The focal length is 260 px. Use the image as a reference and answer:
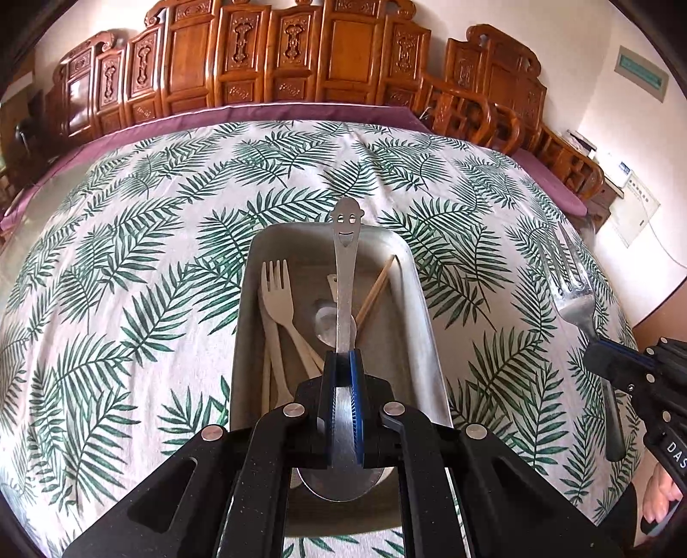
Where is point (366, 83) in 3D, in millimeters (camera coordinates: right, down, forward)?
(100, -900, 877)

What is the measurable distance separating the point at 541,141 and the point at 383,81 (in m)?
0.987

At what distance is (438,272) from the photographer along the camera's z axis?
26.6cm

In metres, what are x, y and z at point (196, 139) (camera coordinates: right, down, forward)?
(-0.286, -0.297, 0.393)

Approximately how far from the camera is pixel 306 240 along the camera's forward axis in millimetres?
212

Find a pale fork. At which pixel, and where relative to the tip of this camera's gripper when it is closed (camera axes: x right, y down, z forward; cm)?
(275, 283), offset (-5.1, -4.1, 6.4)

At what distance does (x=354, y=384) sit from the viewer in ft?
0.306

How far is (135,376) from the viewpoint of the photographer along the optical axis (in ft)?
0.524

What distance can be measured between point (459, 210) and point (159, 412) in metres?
0.419

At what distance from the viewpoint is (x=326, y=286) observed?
0.231 m

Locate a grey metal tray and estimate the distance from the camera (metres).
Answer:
[421,310], 0.173 metres

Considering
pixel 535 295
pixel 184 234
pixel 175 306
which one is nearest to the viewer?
pixel 175 306

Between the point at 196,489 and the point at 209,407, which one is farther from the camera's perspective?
the point at 209,407

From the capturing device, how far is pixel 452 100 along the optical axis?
2.267ft

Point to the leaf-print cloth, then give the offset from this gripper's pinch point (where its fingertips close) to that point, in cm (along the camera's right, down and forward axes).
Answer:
(129, 266), offset (-23.2, -6.3, 8.6)

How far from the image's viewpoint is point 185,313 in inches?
7.89

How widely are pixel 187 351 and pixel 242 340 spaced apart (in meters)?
0.073

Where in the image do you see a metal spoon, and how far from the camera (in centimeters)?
(346, 266), 14.6 centimeters

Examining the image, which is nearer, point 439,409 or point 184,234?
point 439,409

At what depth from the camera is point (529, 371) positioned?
0.211 metres

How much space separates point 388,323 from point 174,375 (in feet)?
0.600
